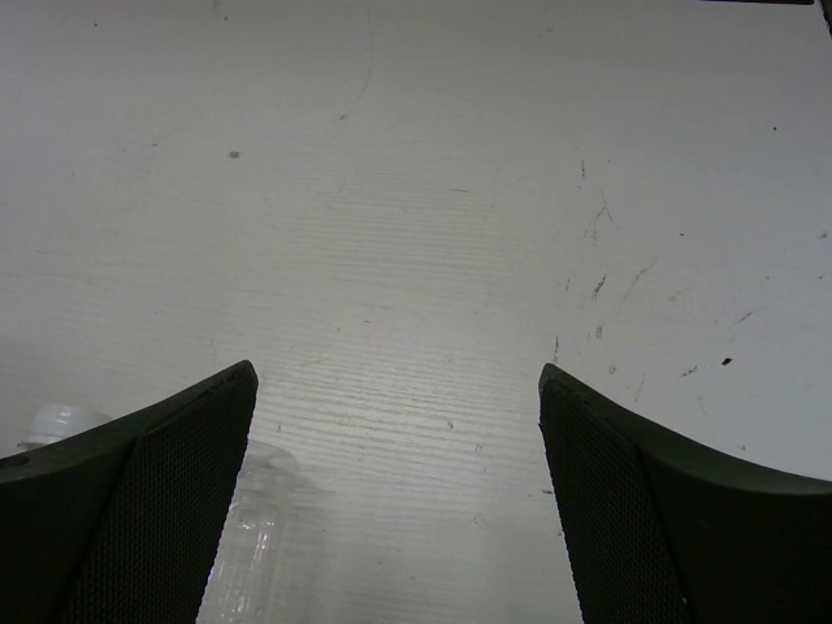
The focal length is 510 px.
forward distance from fingertips along the tool axis to the white cap at (56, 421) ... 3.4 centimeters
TCP lateral offset to the white cap at (56, 421) ... left by 16.9 centimeters
